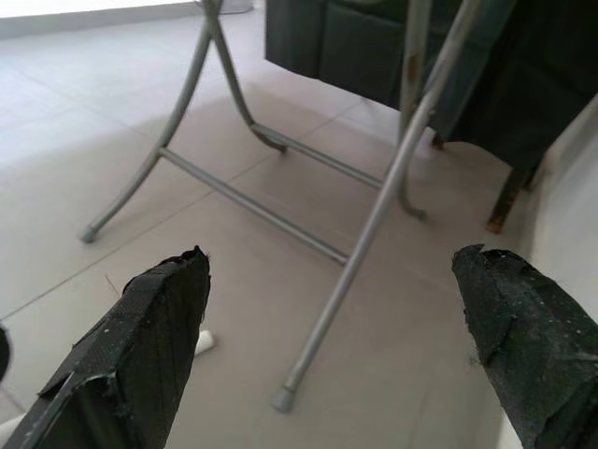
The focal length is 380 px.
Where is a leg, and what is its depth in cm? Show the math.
Position in the image: (518, 178)
Endpoints: (491, 231), (521, 171)
Span in the image = sqrt((521 - 491)^2 + (231 - 171)^2) = 67 px
Physical span: about 16.0 cm
Distance = focal length * physical span / span in the image = 380 * 16.0 / 67 = 90.7 cm
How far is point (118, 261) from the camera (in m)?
0.695
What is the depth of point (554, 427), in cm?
6.4
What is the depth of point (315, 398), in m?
0.546
